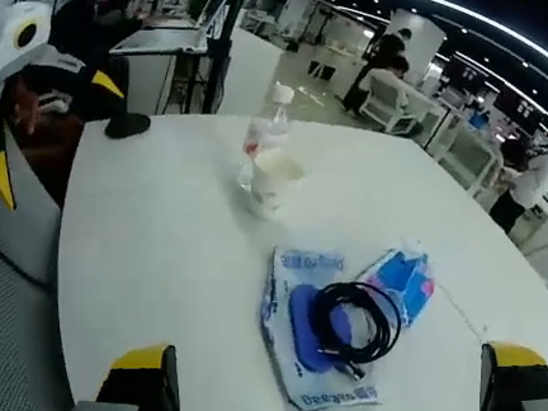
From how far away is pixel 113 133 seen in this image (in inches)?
17.82

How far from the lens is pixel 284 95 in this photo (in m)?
0.363

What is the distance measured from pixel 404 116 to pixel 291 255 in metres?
2.833

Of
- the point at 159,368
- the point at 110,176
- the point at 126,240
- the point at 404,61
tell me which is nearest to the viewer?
the point at 159,368

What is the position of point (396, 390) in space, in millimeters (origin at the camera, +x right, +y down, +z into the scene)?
(139, 223, 241)

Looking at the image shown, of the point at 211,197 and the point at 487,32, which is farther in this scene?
the point at 487,32

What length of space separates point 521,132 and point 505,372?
3293 mm

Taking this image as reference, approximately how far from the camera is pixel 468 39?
3.890 metres

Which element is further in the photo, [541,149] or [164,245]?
[541,149]

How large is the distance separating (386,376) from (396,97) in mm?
2741

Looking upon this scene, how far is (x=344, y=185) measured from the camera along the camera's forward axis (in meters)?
0.559

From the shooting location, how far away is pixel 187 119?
0.581 metres

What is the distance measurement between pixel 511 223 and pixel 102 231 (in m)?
2.923

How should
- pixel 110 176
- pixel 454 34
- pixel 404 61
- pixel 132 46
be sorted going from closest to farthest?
pixel 110 176
pixel 132 46
pixel 404 61
pixel 454 34

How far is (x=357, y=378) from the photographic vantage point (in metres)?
0.237

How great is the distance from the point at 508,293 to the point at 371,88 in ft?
8.927

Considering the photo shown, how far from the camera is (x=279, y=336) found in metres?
0.267

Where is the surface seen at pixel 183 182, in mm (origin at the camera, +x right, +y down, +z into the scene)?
(-150, -40, 423)

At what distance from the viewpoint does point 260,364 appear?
0.242m

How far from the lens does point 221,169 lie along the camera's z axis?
477 millimetres

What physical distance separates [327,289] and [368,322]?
69mm

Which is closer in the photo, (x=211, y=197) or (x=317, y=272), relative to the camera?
(x=317, y=272)

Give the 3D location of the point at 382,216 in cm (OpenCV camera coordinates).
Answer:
(22.0, 2.0, 51.6)
